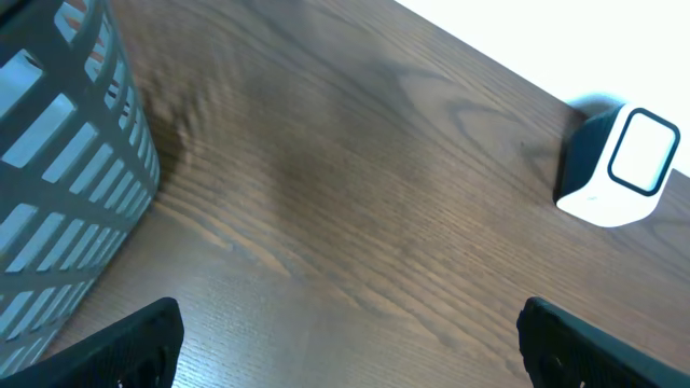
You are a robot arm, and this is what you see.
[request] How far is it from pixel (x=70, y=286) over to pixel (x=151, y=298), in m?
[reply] 0.061 metres
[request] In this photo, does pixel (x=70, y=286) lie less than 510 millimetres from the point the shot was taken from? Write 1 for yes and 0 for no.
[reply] 1
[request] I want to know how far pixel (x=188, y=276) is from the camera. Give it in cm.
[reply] 30.3 centimetres
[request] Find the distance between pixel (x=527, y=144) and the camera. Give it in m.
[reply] 0.435 metres
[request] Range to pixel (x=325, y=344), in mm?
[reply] 319 millimetres
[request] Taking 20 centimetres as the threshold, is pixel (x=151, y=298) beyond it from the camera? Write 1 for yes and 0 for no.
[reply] 1
